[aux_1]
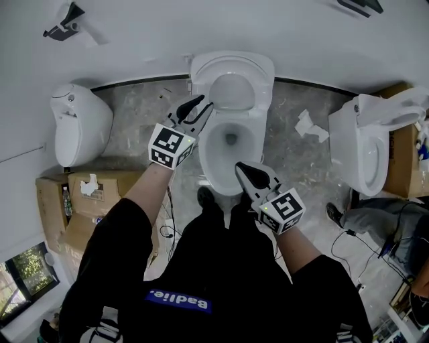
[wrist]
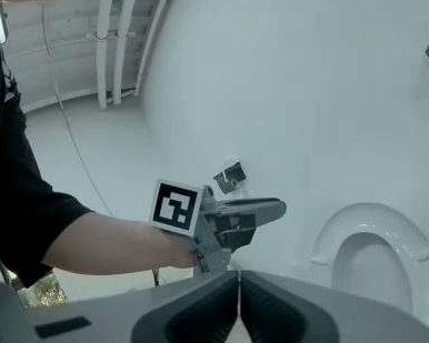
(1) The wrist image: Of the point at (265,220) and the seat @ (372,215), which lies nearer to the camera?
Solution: The point at (265,220).
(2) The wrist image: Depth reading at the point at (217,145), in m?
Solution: ~1.075 meters.
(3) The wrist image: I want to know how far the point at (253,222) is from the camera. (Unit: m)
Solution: ~0.226 meters.
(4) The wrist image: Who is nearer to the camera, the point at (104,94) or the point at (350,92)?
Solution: The point at (350,92).
